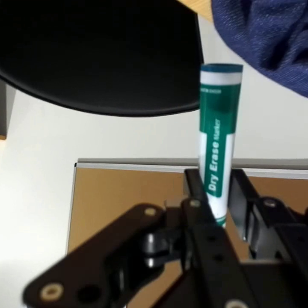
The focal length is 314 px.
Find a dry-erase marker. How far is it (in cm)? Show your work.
Location: (219, 124)
Edge pixels: (199, 142), (233, 145)
Apparent size = √((233 − 199)² + (145 − 142)²) = 34 px
Real size ≈ 1.6 cm
Distance = focal length × real size / apparent size = 314 × 1.6 / 34 = 14.8 cm
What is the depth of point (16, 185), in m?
1.749
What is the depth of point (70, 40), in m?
0.636
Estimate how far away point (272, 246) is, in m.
0.102
